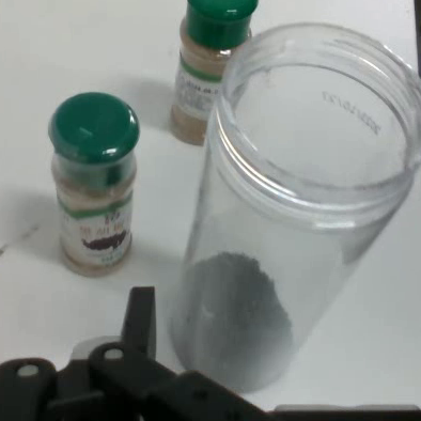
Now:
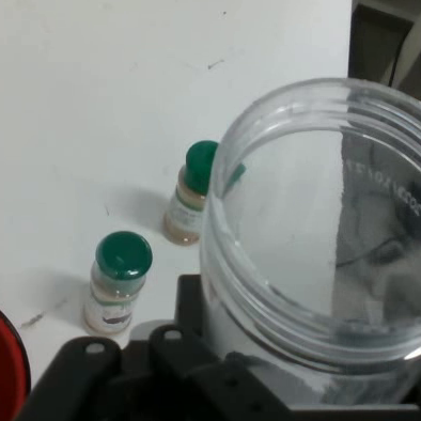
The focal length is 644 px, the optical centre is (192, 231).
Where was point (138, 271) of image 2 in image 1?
[118, 148]
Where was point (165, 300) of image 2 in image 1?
[179, 220]
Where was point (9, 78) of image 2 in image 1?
out of view
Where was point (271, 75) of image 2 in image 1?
out of view
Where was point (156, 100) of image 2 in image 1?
out of view
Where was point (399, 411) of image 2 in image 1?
on the gripper
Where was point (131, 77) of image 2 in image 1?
out of view
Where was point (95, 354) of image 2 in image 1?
on the gripper
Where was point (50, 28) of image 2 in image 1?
out of view
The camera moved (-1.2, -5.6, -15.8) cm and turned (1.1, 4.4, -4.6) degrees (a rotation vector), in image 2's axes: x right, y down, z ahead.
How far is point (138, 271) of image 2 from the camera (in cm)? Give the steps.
Same point in image 1: (118, 148)
Lens distortion: small
Without the rotation = (118, 148) rotated by (-1.1, -4.4, 4.6) degrees = (74, 152)
Shift in y = 152 − 271 = -119 px
Pixels from centre = 152 − 231 = -79 px
Depth = (focal length × move down − pixels from centre × move ahead) ÷ shift = (644 × (-5.6) − (-79) × (-15.8)) ÷ (-119) = (-3606.4 − 1248.2) ÷ (-119) = -4854.6 ÷ (-119) = 40.8 cm
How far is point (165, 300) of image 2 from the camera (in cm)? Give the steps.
Same point in image 1: (179, 220)
Lens distortion: small
Without the rotation = (179, 220) rotated by (-1.1, -4.4, 4.6) degrees = (130, 229)
Shift in y = 229 − 300 = -71 px
Pixels from centre = 229 − 231 = -2 px
Depth = (focal length × move down − pixels from centre × move ahead) ÷ shift = (644 × (-5.6) − (-2) × (-15.8)) ÷ (-71) = (-3606.4 − 31.6) ÷ (-71) = -3638 ÷ (-71) = 51.2 cm
